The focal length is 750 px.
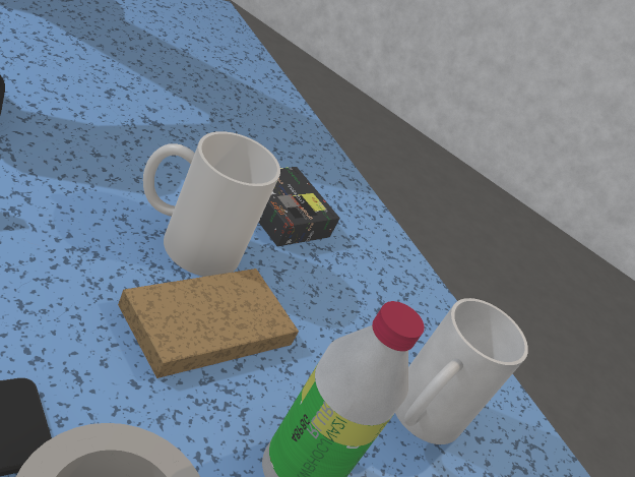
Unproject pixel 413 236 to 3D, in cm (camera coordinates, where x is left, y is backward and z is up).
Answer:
(-33.8, -263.8, 0.7)

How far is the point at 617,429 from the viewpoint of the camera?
2.282 metres

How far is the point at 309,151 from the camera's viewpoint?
3.010 feet

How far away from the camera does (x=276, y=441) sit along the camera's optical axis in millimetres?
535

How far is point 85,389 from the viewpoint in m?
0.543

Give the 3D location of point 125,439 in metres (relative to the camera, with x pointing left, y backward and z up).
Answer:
(0.120, -0.469, -0.125)

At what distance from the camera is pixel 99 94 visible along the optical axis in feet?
2.718

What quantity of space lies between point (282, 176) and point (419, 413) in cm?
31.9

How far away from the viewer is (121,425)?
0.475 meters

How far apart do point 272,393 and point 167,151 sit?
22.4cm

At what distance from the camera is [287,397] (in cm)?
61.1

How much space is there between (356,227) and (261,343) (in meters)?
0.249

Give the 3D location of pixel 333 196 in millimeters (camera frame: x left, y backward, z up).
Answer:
(-19, -863, 48)

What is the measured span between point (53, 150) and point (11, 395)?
0.295m

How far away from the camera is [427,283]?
80.8 cm

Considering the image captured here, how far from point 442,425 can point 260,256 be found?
0.237m

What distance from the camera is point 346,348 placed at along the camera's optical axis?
47.9 cm
